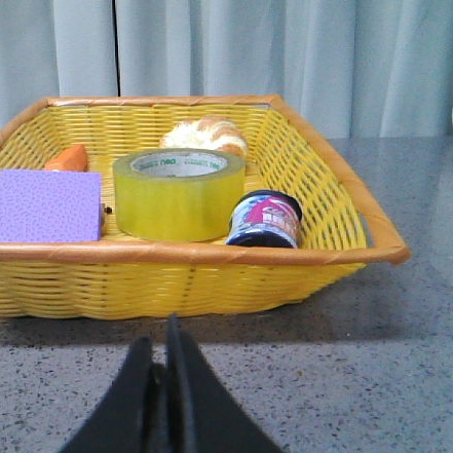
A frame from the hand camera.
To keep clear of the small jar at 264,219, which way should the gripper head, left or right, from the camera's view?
left
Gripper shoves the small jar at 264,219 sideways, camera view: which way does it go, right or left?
right
